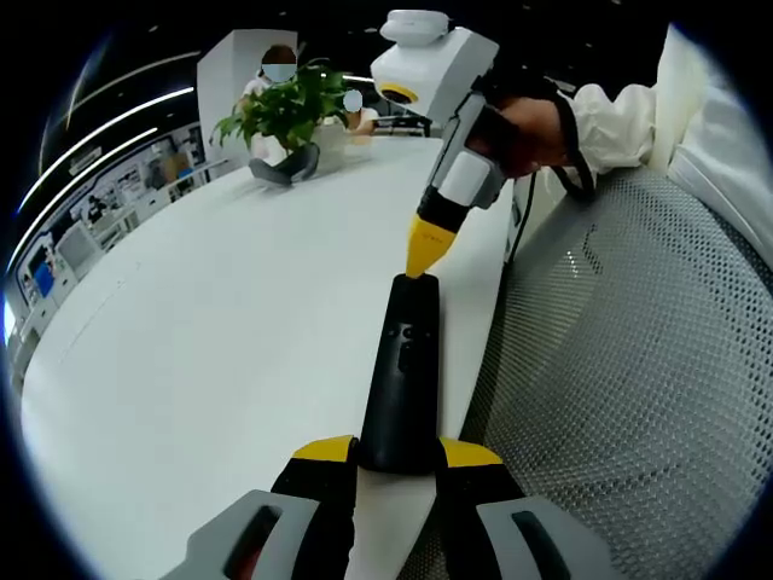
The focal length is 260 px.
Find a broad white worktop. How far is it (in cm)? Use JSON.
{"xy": [205, 363], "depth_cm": 15.2}
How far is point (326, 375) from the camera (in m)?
0.15
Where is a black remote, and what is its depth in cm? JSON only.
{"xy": [405, 375], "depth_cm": 13.3}
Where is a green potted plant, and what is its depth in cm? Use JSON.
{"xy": [284, 109], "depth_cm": 40.6}
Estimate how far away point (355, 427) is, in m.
0.13
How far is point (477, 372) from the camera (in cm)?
15.3
